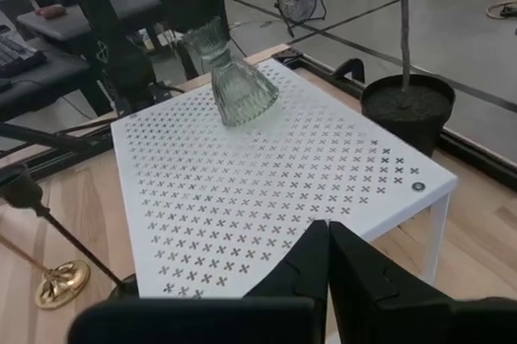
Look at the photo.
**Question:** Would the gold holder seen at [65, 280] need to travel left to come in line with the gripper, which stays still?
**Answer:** Nope.

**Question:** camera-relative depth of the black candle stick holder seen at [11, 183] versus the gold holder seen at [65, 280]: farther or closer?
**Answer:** Closer.

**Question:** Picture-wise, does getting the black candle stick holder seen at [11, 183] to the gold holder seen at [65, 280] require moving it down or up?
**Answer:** Down.

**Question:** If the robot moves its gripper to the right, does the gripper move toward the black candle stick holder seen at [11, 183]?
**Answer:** Nope.

